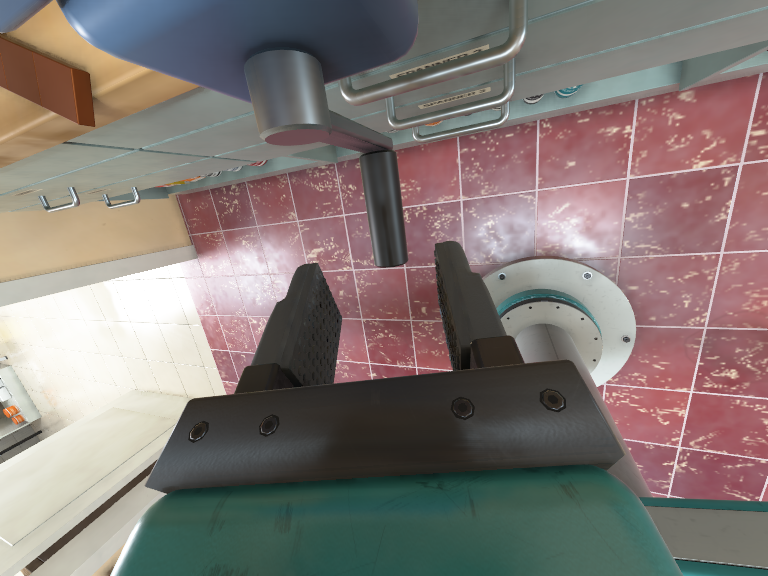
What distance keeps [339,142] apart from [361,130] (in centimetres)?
1.1

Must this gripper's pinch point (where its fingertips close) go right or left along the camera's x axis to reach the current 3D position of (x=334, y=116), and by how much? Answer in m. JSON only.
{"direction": "left", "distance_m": 0.018}

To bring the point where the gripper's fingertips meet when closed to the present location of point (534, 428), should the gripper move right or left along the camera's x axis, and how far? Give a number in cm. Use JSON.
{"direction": "right", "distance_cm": 2.9}

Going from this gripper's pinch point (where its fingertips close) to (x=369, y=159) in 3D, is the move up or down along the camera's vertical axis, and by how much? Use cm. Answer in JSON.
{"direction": "up", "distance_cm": 6.9}

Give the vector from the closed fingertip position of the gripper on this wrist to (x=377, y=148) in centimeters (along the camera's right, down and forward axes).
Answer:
(-0.3, -7.4, 2.0)

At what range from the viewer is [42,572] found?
3.530 ft

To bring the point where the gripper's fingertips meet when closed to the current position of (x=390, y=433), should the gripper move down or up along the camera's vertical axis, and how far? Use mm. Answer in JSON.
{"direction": "down", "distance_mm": 31}

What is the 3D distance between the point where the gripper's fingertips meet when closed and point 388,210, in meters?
0.05

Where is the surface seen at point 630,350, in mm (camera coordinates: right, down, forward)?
(793, 201, 905)

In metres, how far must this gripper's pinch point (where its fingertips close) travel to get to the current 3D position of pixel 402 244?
0.05

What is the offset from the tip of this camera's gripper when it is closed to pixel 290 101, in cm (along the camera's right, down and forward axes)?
(-2.7, -5.3, -4.9)

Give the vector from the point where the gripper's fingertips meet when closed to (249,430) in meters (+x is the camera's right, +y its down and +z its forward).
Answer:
(-0.030, 0.034, -0.067)

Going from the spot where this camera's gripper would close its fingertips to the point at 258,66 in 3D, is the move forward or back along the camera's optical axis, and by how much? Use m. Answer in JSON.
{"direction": "back", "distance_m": 0.051}

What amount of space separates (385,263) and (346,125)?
0.257 feet

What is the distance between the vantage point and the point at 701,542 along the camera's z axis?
26.4 cm

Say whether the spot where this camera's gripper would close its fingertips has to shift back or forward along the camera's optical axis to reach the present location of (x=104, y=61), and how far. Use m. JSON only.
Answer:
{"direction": "forward", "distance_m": 0.060}

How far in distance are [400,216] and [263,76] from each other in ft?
0.32

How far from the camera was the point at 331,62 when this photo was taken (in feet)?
0.31

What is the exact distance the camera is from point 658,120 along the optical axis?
2.450 feet

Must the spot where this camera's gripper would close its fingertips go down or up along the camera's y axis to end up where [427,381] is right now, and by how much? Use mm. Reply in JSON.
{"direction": "down", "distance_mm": 23}
